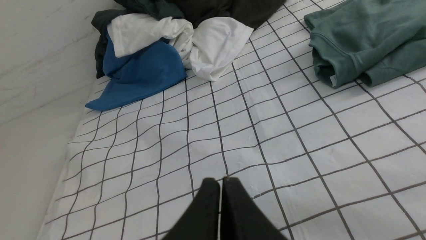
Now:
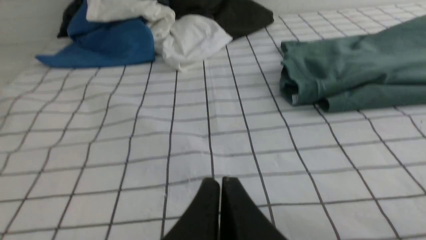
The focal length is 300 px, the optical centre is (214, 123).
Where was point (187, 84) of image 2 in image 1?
[223, 93]
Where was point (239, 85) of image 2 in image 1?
[273, 79]
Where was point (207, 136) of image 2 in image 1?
[257, 145]
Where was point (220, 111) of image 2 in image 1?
[262, 114]
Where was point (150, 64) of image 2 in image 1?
[184, 82]
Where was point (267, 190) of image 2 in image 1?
[330, 191]
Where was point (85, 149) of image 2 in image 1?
[154, 186]
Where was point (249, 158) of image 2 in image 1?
[304, 159]
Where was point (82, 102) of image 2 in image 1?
[138, 140]
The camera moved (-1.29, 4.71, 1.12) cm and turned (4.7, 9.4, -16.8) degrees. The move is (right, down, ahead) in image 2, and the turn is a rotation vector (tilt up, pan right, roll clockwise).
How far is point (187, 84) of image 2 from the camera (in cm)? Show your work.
Match in image 1: (223, 93)
Lens distortion: small
With the camera's turn undone = (223, 93) rotated by (-4.7, -9.4, 16.8) degrees = (179, 114)
Parallax in y = 114 - 84 = 30 px
Pixels from centre = 114 - 123 = -9 px
Depth = (focal length × move down - pixels from centre × move ahead) / parallax = (300 × 4.71 - (-9) × 1.12) / 30 = (1413 - (-10.08)) / 30 = 1423.08 / 30 = 47.4 cm
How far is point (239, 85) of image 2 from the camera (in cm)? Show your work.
Match in image 1: (273, 79)
Lens distortion: small
With the camera's turn undone = (273, 79) rotated by (-4.7, -9.4, 16.8) degrees = (230, 116)
Parallax in y = 116 - 85 = 31 px
Pixels from centre = 116 - 123 = -7 px
Depth = (focal length × move down - pixels from centre × move ahead) / parallax = (300 × 4.71 - (-7) × 1.12) / 31 = (1413 - (-7.84)) / 31 = 1420.84 / 31 = 45.8 cm
